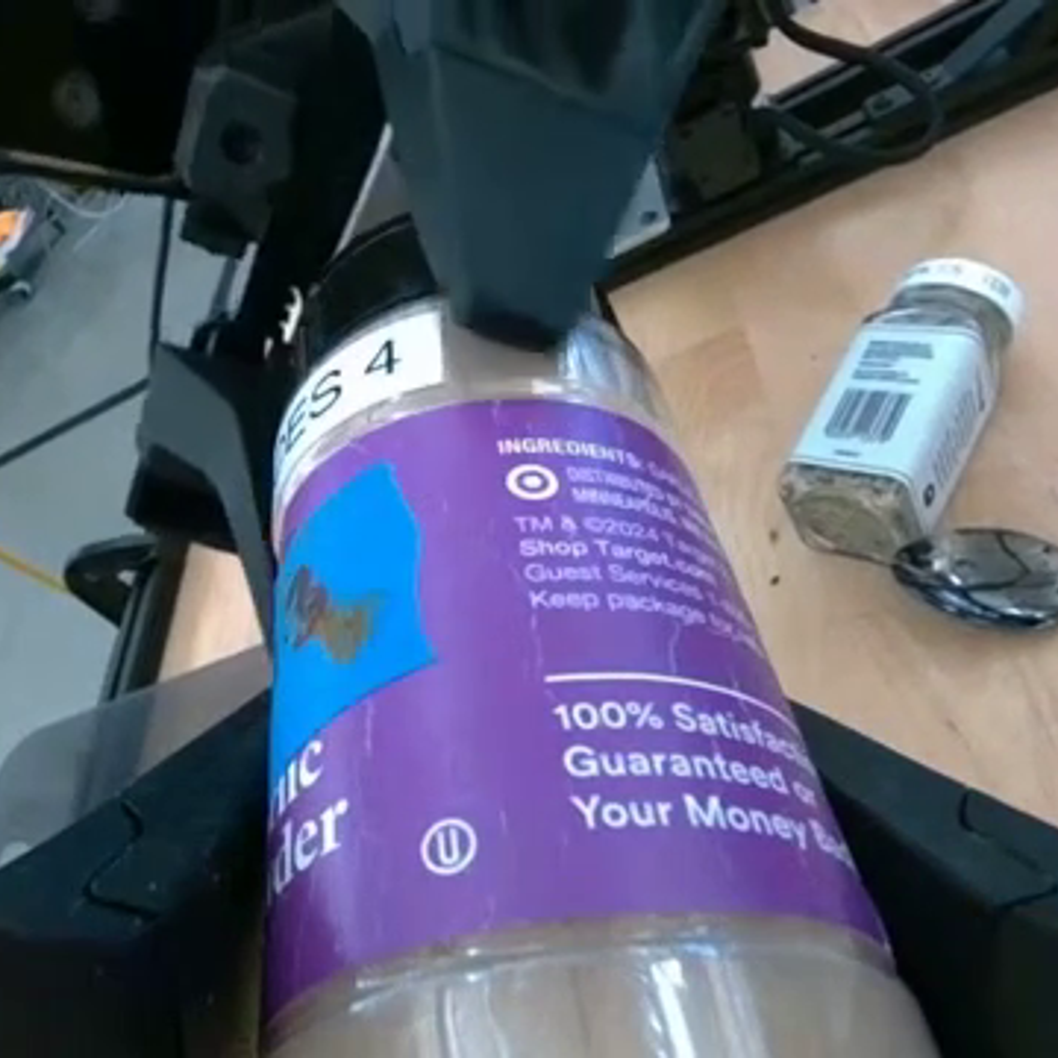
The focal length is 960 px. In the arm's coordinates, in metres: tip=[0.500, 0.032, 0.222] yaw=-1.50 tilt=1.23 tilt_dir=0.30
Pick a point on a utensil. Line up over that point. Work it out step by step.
Utensil: at (985, 574)
Going straight down, the gripper lands at: (498, 704)
Offset right in the image ~ 0.079 m
Offset up in the image ~ 0.141 m
Image right, in the arm's axes = (cos(yaw), sin(yaw)) = (cos(-1.50), sin(-1.50)) = (0.071, -0.997)
Image up, in the arm's axes = (-sin(yaw), cos(yaw)) = (0.997, 0.071)
Move = offset right * image right + offset up * image up = 0.079 * (0.071, -0.997) + 0.141 * (0.997, 0.071) = (0.146, -0.069) m
Goal = tip + move = (0.500, 0.032) + (0.146, -0.069) = (0.646, -0.037) m
Length of the move = sqrt(0.146**2 + (-0.069)**2) = 0.161 m
Lined up already (within 0.02 m)? 0.161 >= 0.02, so no
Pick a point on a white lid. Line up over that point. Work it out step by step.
White lid: at (962, 274)
Going straight down, the gripper lands at: (498, 704)
Offset right in the image ~ 0.117 m
Offset up in the image ~ 0.237 m
Image right, in the arm's axes = (cos(yaw), sin(yaw)) = (cos(-1.50), sin(-1.50)) = (0.071, -0.997)
Image up, in the arm's axes = (-sin(yaw), cos(yaw)) = (0.997, 0.071)
Move = offset right * image right + offset up * image up = 0.117 * (0.071, -0.997) + 0.237 * (0.997, 0.071) = (0.245, -0.100) m
Goal = tip + move = (0.500, 0.032) + (0.245, -0.100) = (0.745, -0.068) m
Length of the move = sqrt(0.245**2 + (-0.100)**2) = 0.265 m
Lined up already (within 0.02 m)? 0.265 >= 0.02, so no
